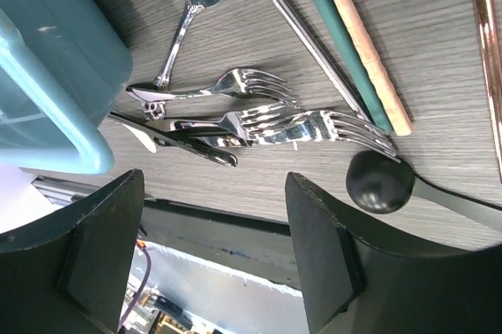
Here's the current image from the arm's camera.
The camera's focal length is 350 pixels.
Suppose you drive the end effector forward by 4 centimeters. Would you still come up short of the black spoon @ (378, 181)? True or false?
false
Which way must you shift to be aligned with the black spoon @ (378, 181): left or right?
Right, I think.
